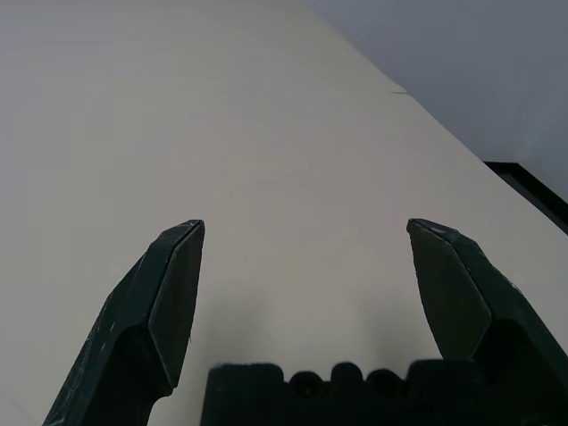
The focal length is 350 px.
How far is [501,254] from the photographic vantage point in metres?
0.260

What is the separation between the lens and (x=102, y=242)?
0.199 m

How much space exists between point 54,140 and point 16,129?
0.032m

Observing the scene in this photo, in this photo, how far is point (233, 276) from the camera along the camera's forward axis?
196 mm

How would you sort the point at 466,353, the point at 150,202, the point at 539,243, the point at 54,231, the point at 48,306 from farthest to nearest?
the point at 539,243 > the point at 150,202 > the point at 54,231 > the point at 48,306 > the point at 466,353

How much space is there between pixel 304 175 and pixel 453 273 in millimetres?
210

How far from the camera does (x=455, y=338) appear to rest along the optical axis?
87 mm

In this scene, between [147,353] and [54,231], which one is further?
[54,231]

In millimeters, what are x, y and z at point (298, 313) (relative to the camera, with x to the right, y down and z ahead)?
(8, 53, 185)

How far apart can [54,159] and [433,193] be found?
1.010 feet

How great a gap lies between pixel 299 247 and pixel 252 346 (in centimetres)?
7.6

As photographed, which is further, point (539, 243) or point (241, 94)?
point (241, 94)

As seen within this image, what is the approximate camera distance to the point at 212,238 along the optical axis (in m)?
0.218

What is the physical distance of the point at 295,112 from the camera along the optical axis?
14.91 inches

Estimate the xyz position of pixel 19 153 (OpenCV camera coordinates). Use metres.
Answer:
(-0.192, -0.044, 0.249)

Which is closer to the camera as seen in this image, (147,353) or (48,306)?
(147,353)

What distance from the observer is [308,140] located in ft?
1.115

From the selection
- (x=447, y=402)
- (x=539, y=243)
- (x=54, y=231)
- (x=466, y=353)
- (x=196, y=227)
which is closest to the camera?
(x=447, y=402)

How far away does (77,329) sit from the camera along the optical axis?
155 millimetres

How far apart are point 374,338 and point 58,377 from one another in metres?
0.145

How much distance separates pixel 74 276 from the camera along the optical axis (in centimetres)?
17.7

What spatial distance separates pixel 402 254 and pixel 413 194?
3.29 inches

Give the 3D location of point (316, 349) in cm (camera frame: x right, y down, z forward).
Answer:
(1.6, 6.7, 17.1)
